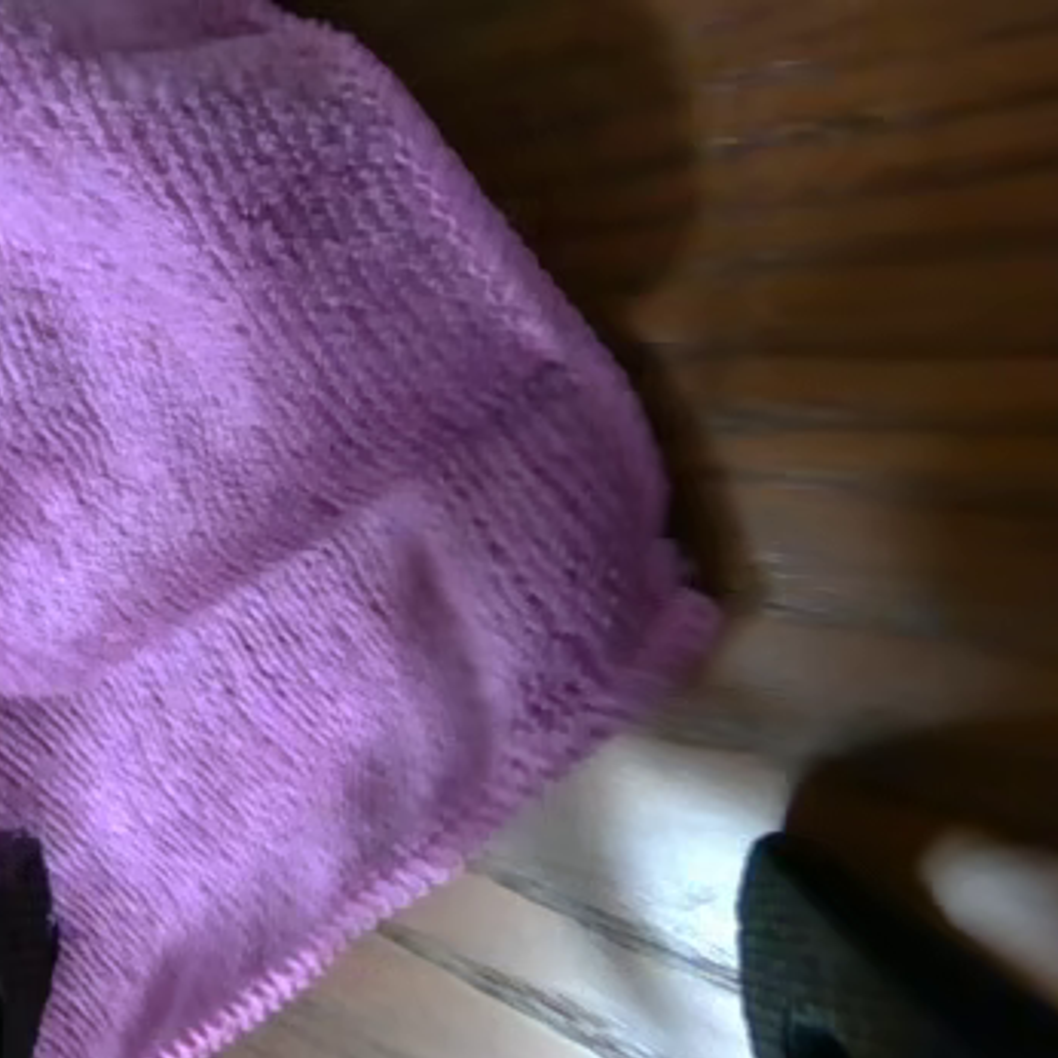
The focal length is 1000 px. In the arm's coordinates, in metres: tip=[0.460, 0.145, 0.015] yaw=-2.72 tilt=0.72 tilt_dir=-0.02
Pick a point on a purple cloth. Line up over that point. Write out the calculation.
Purple cloth: pixel (71, 353)
Going straight down, the gripper lands at: (452, 867)
Offset right in the picture ≈ -0.043 m
Offset up in the picture ≈ 0.054 m
Picture right, in the arm's axes = (cos(yaw), sin(yaw)) = (cos(-2.72), sin(-2.72)) = (-0.912, -0.409)
Picture up, in the arm's axes = (-sin(yaw), cos(yaw)) = (0.409, -0.912)
Move = offset right × picture right + offset up × picture up = -0.043 × (-0.912, -0.409) + 0.054 × (0.409, -0.912) = (0.061, -0.032) m
Goal = tip + move = (0.460, 0.145) + (0.061, -0.032) = (0.521, 0.113) m
Distance to move = √(0.061² + (-0.032)²) = 0.069 m
Lined up to begin with (within 0.02 m)? 0.069 ≥ 0.02, so no
